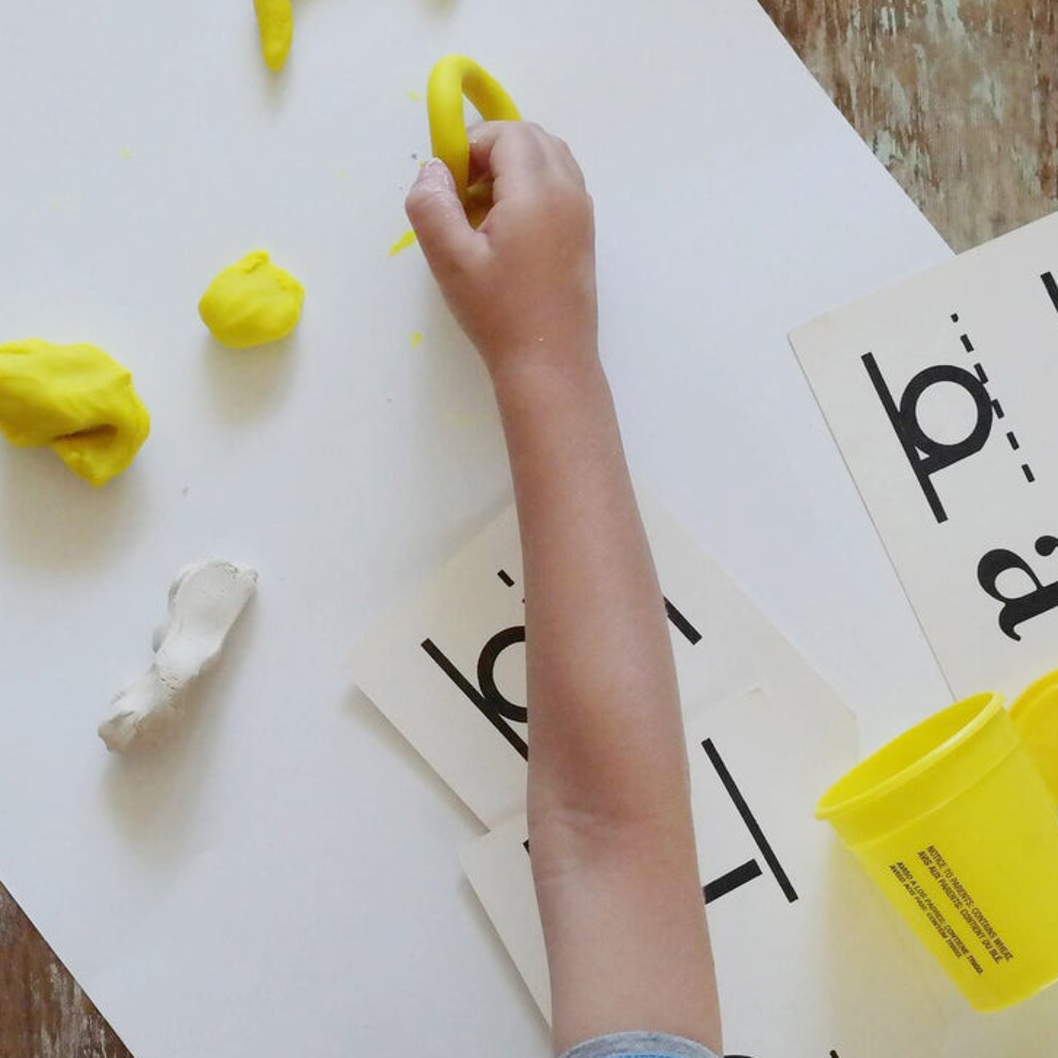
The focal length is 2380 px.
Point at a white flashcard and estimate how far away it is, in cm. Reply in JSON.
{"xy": [485, 658], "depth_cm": 76.8}
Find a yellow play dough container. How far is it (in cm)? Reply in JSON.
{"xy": [975, 852], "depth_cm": 72.3}
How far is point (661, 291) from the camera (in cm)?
77.5
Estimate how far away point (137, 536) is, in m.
0.77
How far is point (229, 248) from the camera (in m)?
0.77
